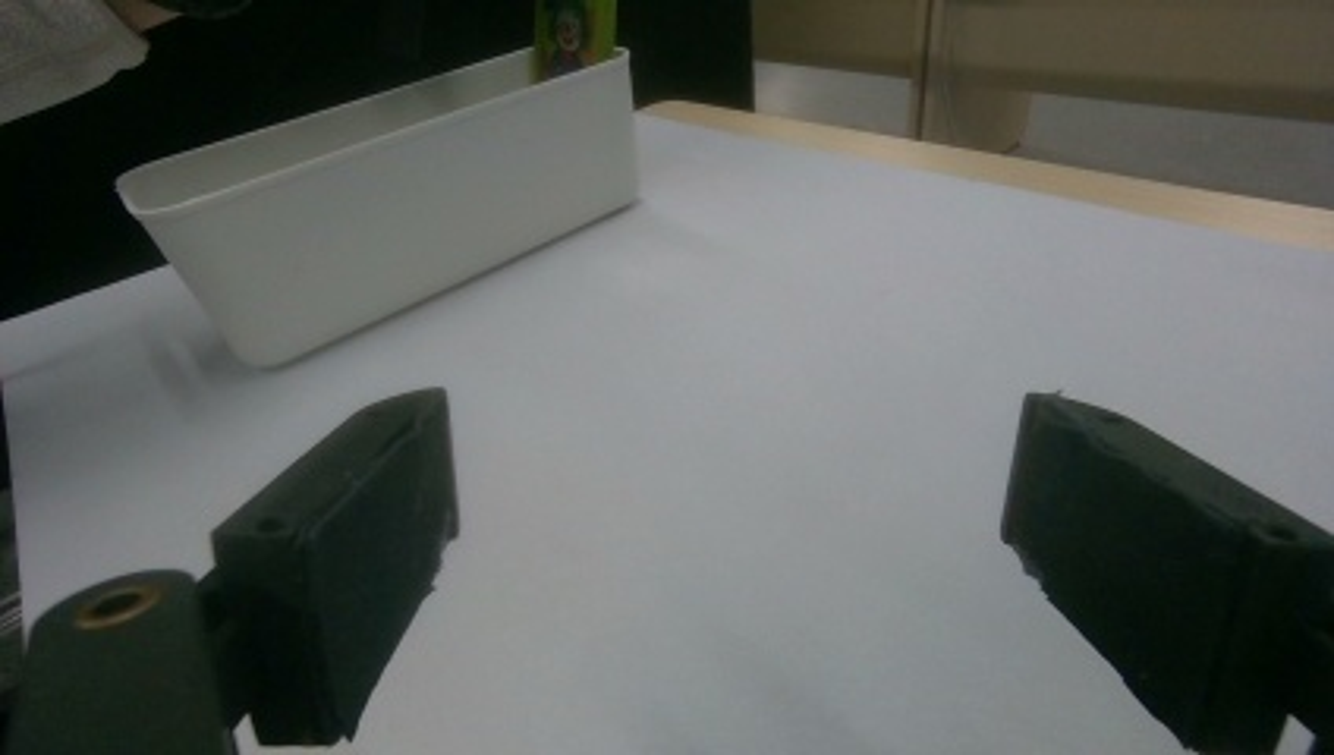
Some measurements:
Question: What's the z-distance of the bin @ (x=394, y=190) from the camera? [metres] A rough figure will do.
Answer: About 0.35 metres.

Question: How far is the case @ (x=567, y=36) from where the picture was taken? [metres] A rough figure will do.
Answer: About 0.42 metres.

